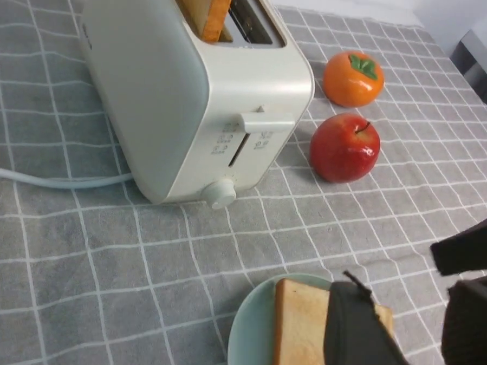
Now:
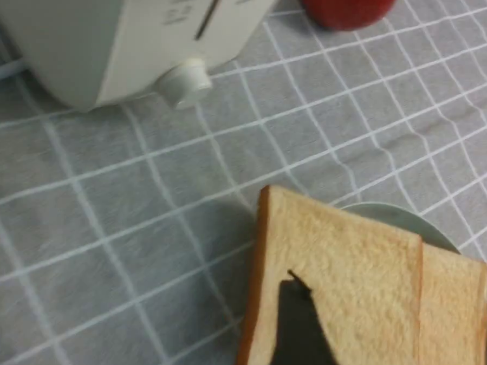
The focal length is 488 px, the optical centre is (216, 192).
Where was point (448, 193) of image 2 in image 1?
[415, 307]
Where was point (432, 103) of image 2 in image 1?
[407, 241]
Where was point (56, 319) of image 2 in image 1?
[111, 329]
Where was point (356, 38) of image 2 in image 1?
[349, 189]
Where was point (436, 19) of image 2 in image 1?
[417, 185]
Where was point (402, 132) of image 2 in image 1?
[379, 257]
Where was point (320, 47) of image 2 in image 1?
[321, 192]
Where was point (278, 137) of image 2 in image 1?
[281, 244]
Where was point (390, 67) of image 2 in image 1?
[374, 211]
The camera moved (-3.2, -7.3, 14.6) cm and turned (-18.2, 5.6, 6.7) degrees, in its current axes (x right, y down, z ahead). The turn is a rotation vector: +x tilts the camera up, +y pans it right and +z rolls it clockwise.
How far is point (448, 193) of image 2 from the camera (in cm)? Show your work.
In image 1: (415, 307)
Lens distortion: small
Corrected for the turn = (415, 307) rotated by (18.2, -5.6, -6.7) degrees = (361, 129)
Parallax in x = 361 - 448 = -87 px
Pixels from centre = 361 - 216 = 145 px
Depth = (focal length × move right - pixels from centre × move ahead) / parallax = (488 × (-3.2) - 145 × 14.6) / (-87) = (-1561.6 - 2117) / (-87) = -3678.6 / (-87) = 42.3 cm
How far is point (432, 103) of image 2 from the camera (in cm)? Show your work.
In image 1: (407, 241)
Lens distortion: small
Corrected for the turn = (407, 241) rotated by (18.2, -5.6, -6.7) degrees = (353, 65)
Parallax in x = 353 - 432 = -79 px
Pixels from centre = 353 - 216 = 137 px
Depth = (focal length × move right - pixels from centre × move ahead) / parallax = (488 × (-3.2) - 137 × 14.6) / (-79) = (-1561.6 - 2000.2) / (-79) = -3561.8 / (-79) = 45.1 cm
